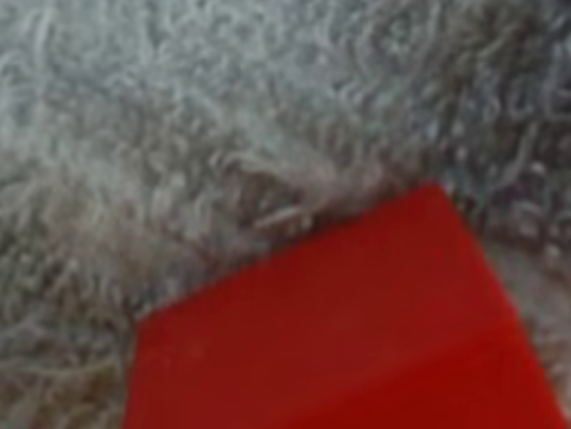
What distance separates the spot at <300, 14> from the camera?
The camera is 127 mm from the spot at <300, 14>.
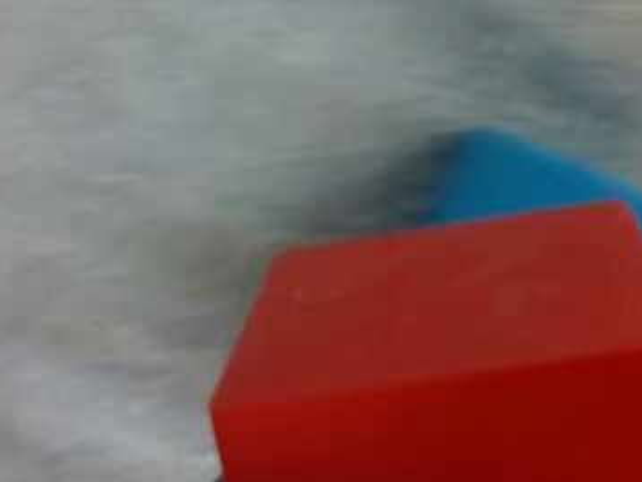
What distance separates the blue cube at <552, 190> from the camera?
The camera is 177 mm from the blue cube at <552, 190>.
